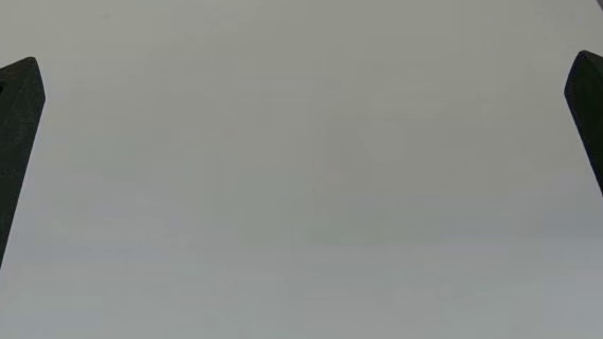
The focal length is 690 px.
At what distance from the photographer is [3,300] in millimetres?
338

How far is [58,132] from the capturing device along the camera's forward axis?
424 millimetres

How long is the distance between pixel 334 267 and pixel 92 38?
26.1 cm

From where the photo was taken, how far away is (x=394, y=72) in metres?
0.506

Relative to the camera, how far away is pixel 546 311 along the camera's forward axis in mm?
373

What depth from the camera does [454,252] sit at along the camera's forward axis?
39.3 cm

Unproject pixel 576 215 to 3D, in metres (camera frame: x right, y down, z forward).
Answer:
(0.160, 0.026, 0.423)

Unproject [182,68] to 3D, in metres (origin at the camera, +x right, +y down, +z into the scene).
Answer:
(-0.087, -0.074, 0.485)

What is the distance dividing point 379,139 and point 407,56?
0.328 ft

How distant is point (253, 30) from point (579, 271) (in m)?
0.283

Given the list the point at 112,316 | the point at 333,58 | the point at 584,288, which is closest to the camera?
the point at 112,316

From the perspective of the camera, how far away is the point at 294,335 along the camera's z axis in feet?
1.131

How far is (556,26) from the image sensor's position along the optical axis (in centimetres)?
57.4

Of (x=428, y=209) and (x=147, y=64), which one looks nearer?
(x=428, y=209)

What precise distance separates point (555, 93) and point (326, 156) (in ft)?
0.617

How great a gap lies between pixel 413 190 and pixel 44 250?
0.216 meters

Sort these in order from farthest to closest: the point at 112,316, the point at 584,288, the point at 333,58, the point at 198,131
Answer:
the point at 333,58, the point at 198,131, the point at 584,288, the point at 112,316

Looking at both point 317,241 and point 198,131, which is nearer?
point 317,241

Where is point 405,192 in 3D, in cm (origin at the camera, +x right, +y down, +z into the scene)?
(6.1, 1.3, 42.1)

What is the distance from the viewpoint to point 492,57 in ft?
1.746

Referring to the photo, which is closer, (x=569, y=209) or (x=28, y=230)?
(x=28, y=230)

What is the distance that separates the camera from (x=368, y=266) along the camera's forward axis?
0.380 metres
